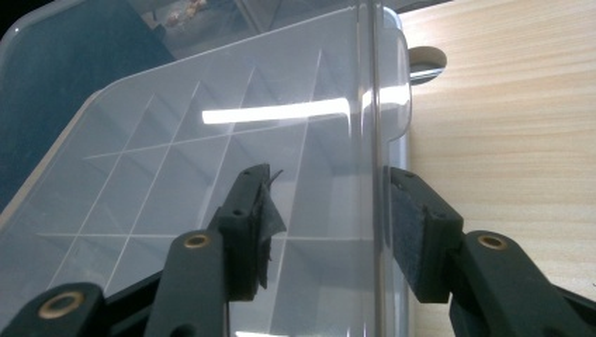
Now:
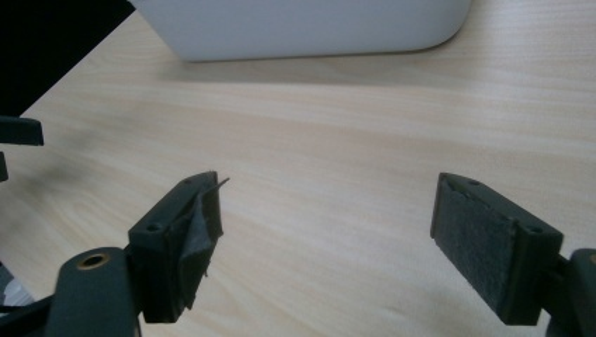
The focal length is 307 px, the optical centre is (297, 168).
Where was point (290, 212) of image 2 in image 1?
out of view
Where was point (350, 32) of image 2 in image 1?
out of view
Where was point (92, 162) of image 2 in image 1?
out of view
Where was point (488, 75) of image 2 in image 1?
out of view
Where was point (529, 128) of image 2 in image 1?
out of view
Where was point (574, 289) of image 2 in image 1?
on the gripper
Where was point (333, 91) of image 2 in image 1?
out of view
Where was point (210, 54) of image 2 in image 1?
out of view
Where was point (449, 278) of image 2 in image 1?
out of view
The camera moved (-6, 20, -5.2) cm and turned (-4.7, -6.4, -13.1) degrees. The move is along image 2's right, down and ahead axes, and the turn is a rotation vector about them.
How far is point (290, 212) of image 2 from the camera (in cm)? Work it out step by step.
Same point in image 1: out of view, so can't triangulate
Depth ≈ 18.4 cm
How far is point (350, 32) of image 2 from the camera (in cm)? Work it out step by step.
Same point in image 1: out of view, so can't triangulate
Depth ≈ 22.5 cm
